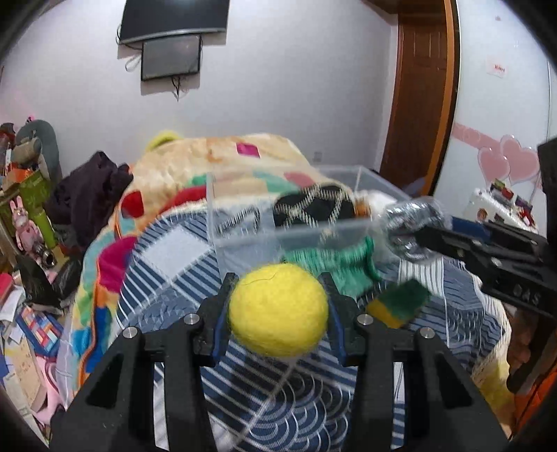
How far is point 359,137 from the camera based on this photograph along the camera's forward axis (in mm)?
1942

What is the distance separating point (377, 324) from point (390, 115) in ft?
7.893

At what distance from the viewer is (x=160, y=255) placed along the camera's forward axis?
0.231 meters

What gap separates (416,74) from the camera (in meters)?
1.331

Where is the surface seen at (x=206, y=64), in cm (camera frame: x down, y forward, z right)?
(-107.2, 106.6, -48.2)

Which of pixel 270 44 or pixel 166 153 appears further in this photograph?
pixel 270 44

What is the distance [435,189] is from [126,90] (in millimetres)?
2107

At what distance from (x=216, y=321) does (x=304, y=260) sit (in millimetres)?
108

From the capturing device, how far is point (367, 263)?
0.651 feet

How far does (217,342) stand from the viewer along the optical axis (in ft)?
0.219

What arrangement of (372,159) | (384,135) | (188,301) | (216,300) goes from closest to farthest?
(216,300) < (188,301) < (384,135) < (372,159)

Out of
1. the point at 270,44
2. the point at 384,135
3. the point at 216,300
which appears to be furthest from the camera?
the point at 384,135

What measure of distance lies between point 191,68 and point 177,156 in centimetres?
84.0

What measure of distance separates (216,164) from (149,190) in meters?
0.227

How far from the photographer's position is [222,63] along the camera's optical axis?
1.106 metres

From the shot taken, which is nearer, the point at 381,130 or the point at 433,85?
the point at 433,85

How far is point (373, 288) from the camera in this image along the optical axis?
21.2 cm

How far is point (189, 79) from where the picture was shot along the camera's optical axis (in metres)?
1.085

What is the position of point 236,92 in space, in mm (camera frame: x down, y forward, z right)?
(-930, 1274, -294)

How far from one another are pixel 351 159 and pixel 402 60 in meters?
1.278

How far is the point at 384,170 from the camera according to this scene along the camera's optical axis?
6.940 ft

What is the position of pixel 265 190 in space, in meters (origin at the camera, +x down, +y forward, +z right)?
(-0.066, 0.393, -0.024)

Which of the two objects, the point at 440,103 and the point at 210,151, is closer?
the point at 210,151
